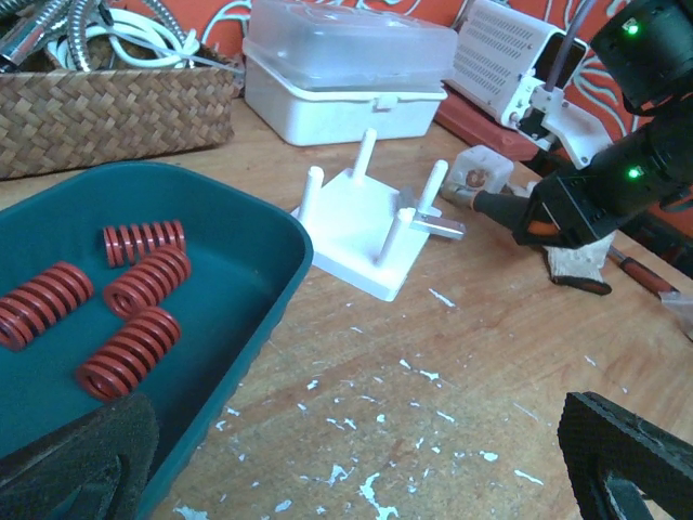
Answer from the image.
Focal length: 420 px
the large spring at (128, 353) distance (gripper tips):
17.9 cm
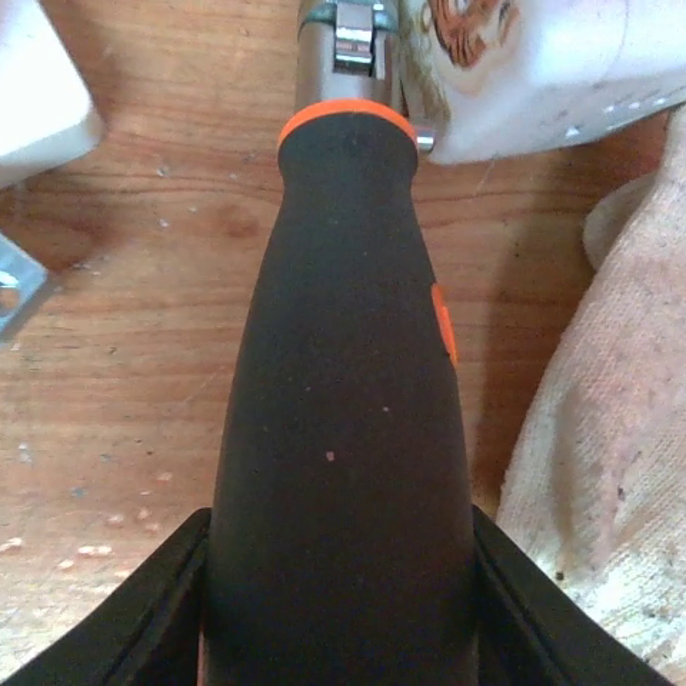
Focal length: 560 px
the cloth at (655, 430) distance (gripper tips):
8.3 cm
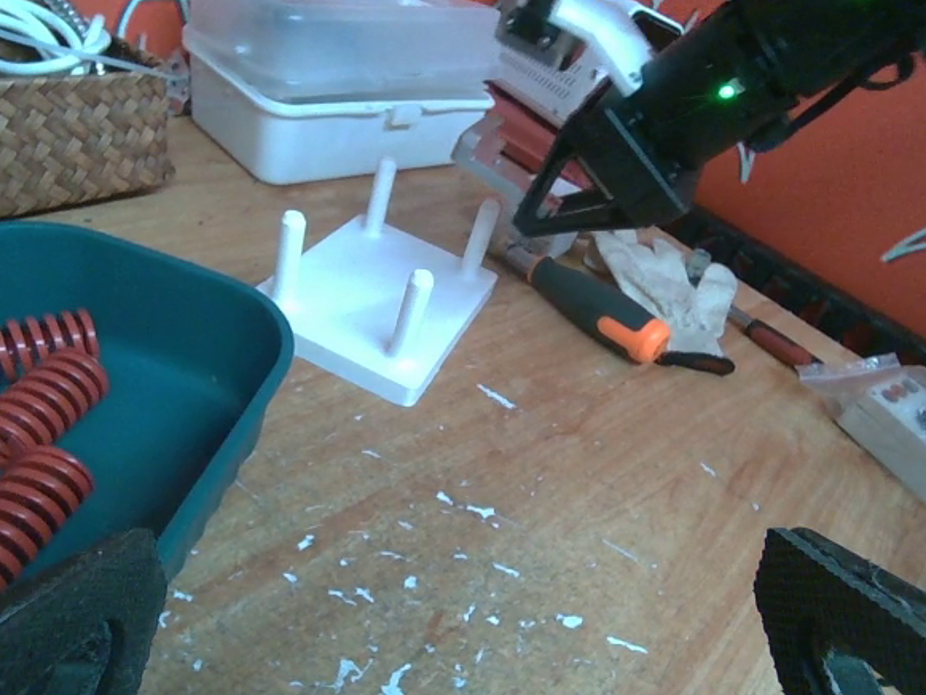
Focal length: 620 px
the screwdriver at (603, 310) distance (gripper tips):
38.0 cm
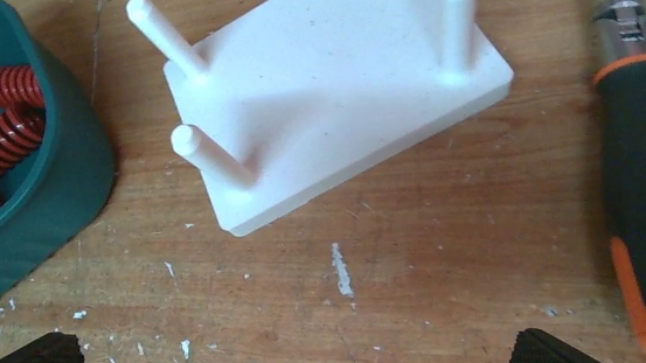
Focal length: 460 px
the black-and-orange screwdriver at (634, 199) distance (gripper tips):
15.2 cm
